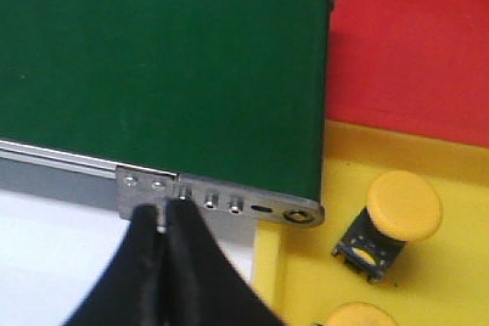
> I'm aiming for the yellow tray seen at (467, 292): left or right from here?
right
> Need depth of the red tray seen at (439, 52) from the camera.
0.461 m
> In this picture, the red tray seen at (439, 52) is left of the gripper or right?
right
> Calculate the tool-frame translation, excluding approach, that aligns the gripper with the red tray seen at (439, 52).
0.209 m to the right / 0.066 m down
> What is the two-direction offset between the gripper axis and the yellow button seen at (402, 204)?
0.120 m to the right / 0.094 m down
